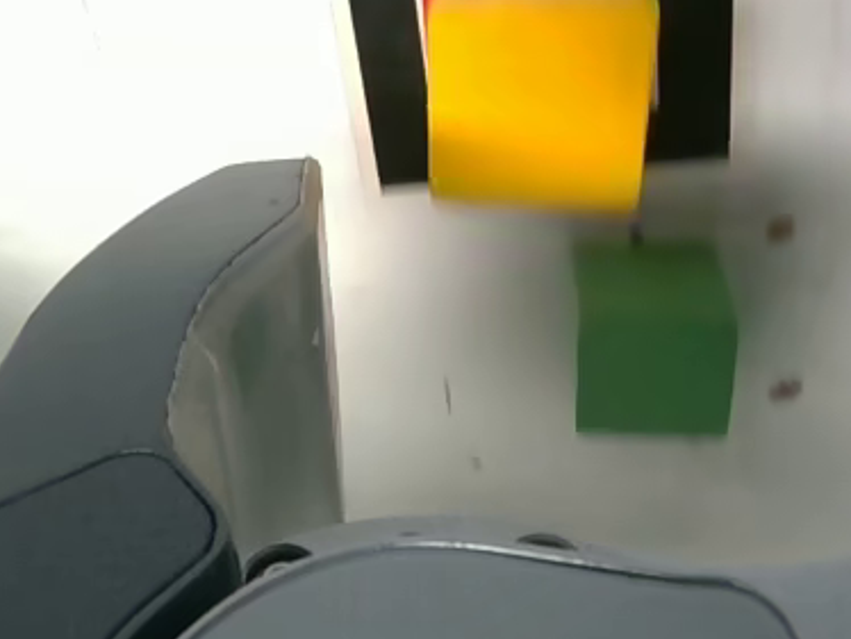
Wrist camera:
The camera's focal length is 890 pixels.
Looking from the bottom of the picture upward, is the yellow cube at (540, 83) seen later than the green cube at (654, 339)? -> Yes.
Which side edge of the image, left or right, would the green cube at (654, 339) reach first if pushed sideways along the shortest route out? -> Right.
